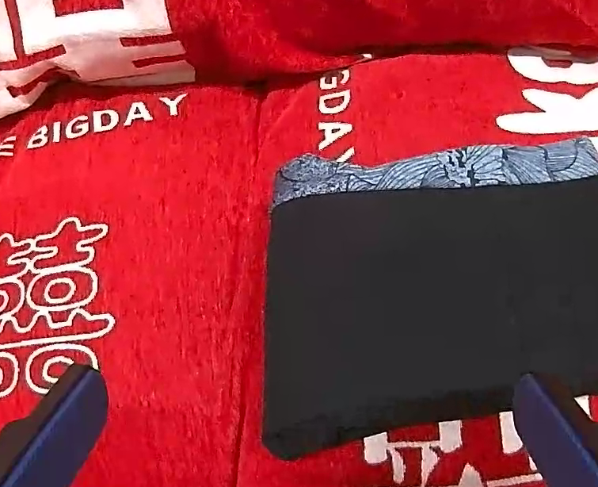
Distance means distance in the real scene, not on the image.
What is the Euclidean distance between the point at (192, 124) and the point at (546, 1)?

37.9 centimetres

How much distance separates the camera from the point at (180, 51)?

44.5 centimetres

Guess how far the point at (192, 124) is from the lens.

49.5 centimetres

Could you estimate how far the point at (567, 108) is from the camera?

43.4 centimetres

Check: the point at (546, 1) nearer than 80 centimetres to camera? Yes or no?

yes

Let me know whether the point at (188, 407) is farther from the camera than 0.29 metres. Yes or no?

yes

